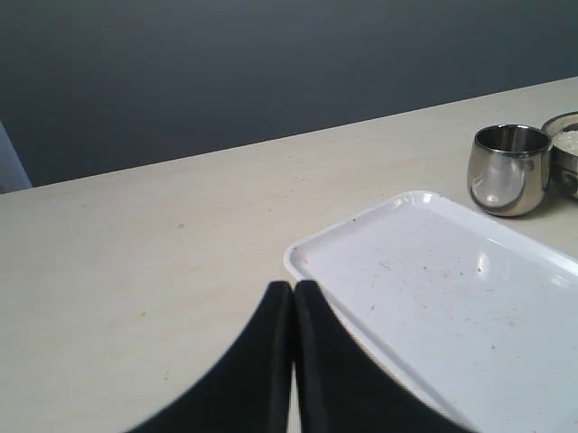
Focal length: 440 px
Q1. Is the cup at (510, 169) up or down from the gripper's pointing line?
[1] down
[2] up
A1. 1

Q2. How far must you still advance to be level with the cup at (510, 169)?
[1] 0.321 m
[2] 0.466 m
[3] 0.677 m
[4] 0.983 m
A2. 1

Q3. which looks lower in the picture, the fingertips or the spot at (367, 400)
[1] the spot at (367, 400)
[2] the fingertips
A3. 1

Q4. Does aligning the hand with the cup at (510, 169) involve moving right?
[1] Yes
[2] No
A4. 1

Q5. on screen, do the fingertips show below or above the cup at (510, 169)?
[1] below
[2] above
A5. 1

